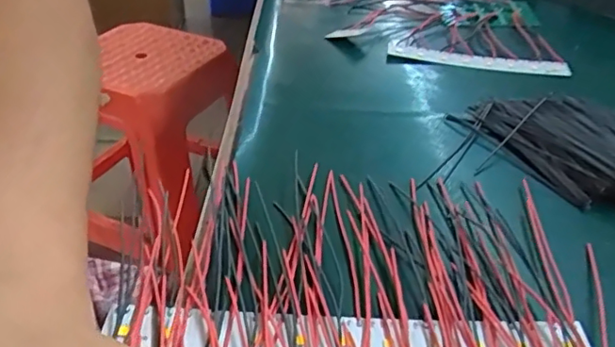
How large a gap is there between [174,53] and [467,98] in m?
0.965

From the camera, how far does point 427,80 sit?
47.4 cm

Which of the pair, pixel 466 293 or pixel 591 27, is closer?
pixel 466 293

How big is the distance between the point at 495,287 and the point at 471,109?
183mm

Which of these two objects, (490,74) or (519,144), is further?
(490,74)

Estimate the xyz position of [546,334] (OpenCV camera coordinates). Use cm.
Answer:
(10.7, 7.2, 25.9)

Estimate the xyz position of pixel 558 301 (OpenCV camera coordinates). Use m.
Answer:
(0.117, 0.060, 0.270)

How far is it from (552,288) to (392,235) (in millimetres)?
84

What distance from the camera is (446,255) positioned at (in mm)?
301

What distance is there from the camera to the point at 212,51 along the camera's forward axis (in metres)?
1.301

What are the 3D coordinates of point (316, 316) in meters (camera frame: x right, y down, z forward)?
(0.004, 0.066, 0.268)

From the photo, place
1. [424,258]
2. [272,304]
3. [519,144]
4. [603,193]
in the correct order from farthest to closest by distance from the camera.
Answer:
1. [519,144]
2. [603,193]
3. [424,258]
4. [272,304]

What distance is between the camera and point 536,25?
1.936 feet

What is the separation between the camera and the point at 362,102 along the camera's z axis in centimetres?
44.6

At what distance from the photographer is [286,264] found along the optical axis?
28.7cm

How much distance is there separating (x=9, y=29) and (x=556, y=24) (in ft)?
1.711

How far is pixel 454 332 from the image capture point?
10.30 inches

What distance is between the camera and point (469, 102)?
43.9 centimetres

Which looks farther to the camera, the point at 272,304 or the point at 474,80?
the point at 474,80

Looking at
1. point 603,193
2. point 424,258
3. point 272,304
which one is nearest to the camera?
point 272,304

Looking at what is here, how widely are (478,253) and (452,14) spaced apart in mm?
373

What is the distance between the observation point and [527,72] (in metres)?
0.497

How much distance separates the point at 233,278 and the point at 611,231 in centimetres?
21.5
